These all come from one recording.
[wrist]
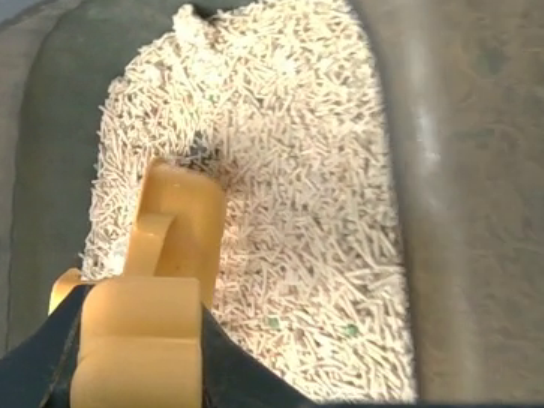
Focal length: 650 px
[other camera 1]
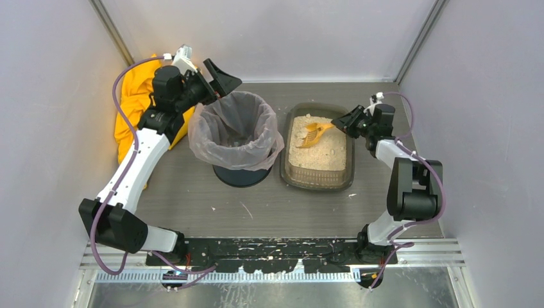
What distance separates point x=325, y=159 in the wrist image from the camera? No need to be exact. ~233 mm
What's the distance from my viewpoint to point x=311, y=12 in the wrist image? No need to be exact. ~243 mm
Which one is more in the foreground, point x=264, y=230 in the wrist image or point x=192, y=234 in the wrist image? point x=192, y=234 in the wrist image
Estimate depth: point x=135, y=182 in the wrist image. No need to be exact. ~301 mm
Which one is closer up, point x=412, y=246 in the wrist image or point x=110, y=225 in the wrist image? point x=412, y=246 in the wrist image
